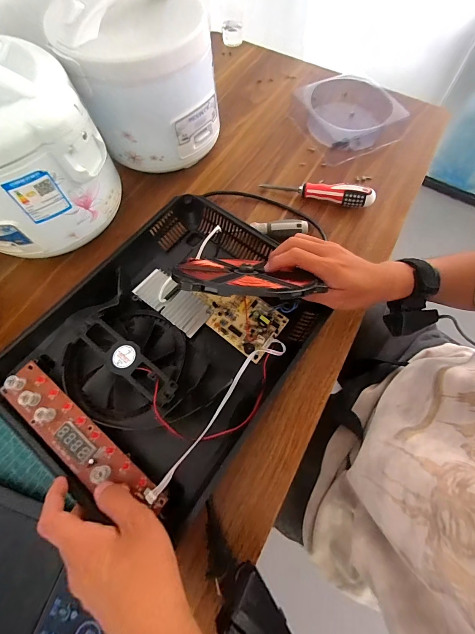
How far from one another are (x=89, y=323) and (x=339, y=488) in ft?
1.292

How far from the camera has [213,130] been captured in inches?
18.64

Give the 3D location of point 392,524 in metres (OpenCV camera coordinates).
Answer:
(0.130, 0.165, 0.279)

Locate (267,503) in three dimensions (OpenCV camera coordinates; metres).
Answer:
(0.035, 0.190, 0.367)

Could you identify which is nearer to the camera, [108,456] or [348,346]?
[108,456]

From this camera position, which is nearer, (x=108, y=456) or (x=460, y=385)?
(x=460, y=385)

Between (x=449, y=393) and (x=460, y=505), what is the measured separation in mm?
116

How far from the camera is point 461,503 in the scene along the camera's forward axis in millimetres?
224

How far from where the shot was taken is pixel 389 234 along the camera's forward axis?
0.467 metres

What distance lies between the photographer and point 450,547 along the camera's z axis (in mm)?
229

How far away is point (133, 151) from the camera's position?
450 mm

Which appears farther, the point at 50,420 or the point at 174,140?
the point at 174,140

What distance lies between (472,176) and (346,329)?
4.526 ft

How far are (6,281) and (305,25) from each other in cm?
132.3

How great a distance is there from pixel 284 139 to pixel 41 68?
38.7cm

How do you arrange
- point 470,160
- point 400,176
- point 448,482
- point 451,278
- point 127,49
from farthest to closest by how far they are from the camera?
point 470,160, point 400,176, point 451,278, point 127,49, point 448,482

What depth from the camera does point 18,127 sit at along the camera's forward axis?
29.1cm

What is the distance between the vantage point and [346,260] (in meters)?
0.335

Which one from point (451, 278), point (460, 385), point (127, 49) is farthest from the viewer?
point (451, 278)

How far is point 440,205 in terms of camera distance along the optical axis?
4.374ft

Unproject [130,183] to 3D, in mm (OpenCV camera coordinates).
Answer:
(-179, -233, 503)

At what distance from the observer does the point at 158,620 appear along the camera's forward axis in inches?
9.83

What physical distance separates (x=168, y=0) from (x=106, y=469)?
57.3 cm
